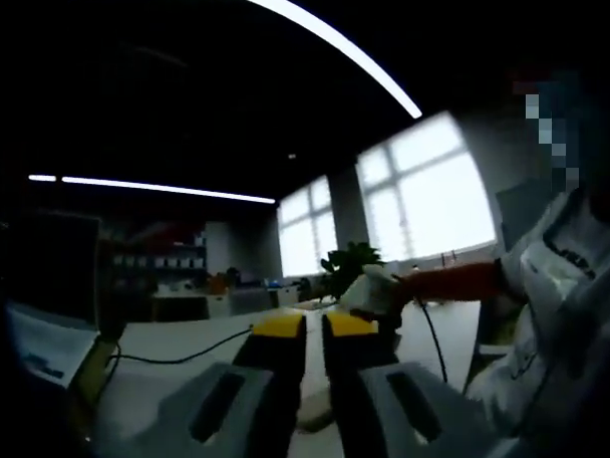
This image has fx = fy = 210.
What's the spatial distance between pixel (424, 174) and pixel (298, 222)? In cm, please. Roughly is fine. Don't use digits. Two hundred seventy-two centimetres.
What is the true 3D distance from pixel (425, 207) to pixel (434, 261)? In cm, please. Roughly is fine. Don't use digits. Seventy centimetres.
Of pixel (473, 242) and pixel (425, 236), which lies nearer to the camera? Pixel (473, 242).
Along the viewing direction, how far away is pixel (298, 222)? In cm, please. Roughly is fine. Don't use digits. Four hundred forty centimetres.
